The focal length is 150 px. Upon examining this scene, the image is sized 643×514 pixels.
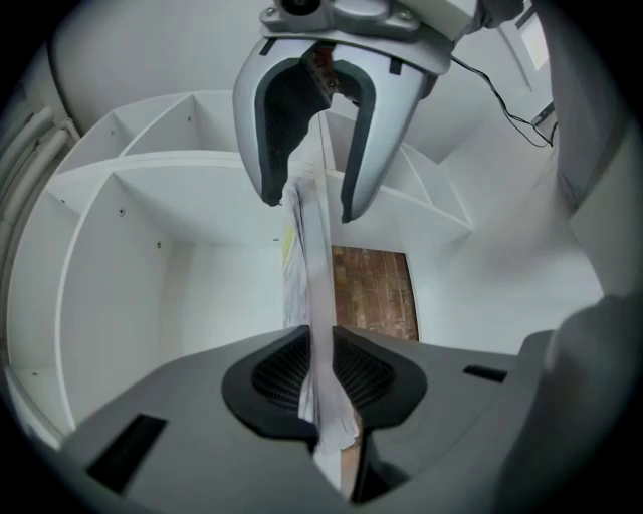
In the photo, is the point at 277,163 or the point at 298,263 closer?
the point at 277,163

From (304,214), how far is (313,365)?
134 mm

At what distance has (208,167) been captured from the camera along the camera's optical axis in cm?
14.2

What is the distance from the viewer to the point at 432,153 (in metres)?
0.476

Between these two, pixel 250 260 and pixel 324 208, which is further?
pixel 250 260

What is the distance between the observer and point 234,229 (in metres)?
0.281

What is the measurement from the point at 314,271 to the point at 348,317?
0.380m

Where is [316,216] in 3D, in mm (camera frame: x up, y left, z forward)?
(39, 4, 148)

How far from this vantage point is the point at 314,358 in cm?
10.2

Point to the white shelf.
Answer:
(131, 290)

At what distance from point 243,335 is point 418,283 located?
0.558 meters

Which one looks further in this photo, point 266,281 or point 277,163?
point 266,281

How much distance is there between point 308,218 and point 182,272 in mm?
351

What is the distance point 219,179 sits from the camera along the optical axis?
0.535 ft

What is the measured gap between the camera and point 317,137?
0.217m

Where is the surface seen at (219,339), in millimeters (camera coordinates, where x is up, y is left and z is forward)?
(-184, 220, 268)

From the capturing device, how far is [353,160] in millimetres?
69

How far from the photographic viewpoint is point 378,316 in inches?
19.40
